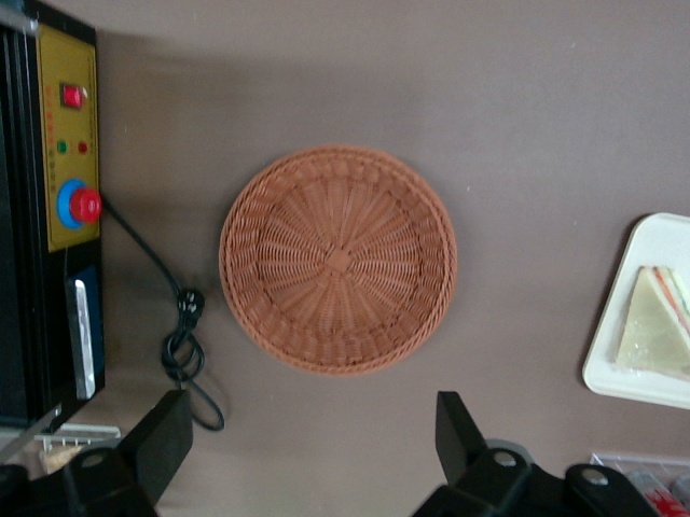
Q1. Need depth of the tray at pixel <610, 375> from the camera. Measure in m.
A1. Approx. 0.596 m.

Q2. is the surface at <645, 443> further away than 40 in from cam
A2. Nope.

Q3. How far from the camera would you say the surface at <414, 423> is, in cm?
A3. Approx. 63.0 cm.

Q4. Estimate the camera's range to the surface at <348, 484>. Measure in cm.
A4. Approx. 66.0 cm.

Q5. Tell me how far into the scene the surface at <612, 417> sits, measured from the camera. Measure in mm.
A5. Approx. 620 mm.

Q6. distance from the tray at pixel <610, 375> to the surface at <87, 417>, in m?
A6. Approx. 0.782 m.

